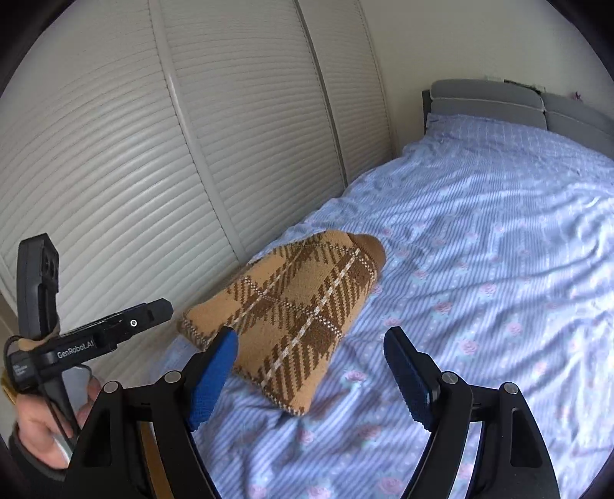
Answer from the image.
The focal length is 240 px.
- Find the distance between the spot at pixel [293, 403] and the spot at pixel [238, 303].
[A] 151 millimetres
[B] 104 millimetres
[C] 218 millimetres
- A
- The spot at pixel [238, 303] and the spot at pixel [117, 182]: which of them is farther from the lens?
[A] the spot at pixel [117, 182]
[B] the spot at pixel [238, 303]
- A
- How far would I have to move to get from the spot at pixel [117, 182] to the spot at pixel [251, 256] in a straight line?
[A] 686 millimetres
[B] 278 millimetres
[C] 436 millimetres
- A
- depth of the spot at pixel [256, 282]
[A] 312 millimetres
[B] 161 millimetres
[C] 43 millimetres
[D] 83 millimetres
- A
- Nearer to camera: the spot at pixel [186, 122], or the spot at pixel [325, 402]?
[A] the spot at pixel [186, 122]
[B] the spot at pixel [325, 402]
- B
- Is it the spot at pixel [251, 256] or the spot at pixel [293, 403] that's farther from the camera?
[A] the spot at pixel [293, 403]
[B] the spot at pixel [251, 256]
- B
